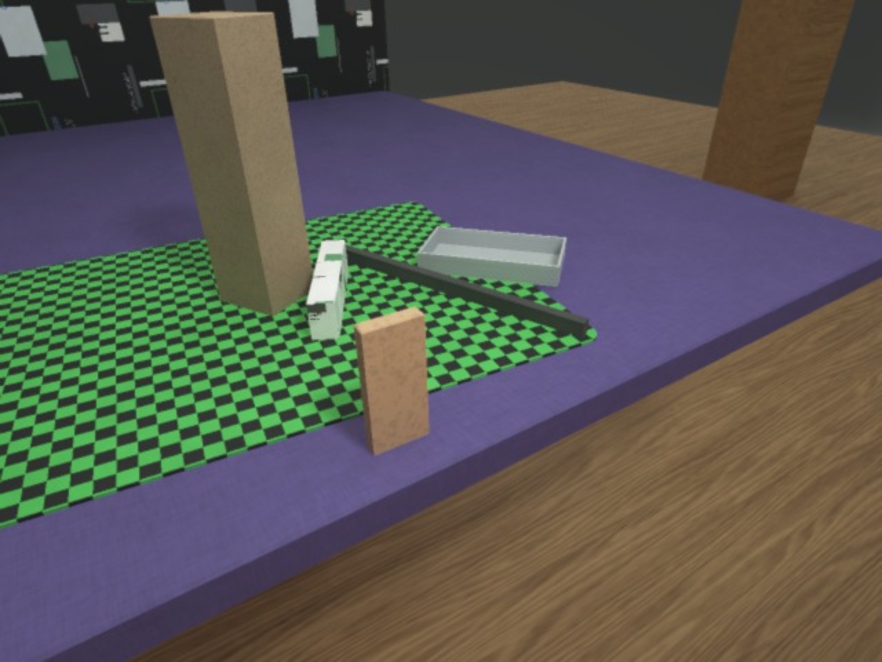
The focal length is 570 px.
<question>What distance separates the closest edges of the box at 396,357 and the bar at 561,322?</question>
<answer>Approx. 13.9 cm.</answer>
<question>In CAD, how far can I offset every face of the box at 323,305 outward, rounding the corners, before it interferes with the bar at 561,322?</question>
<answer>Approx. 1.6 cm.</answer>
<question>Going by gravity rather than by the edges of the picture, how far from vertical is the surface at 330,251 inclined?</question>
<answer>Approx. 90°.</answer>
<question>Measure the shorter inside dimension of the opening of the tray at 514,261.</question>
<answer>Approx. 6.0 cm.</answer>
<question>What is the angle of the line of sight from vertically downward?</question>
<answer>Approx. 58°.</answer>
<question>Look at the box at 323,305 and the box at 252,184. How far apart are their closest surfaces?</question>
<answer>Approx. 0.6 cm.</answer>
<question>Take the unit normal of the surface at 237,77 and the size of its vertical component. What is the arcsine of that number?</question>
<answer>Approx. 0°.</answer>
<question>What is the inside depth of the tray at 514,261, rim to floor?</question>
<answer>Approx. 1.6 cm.</answer>
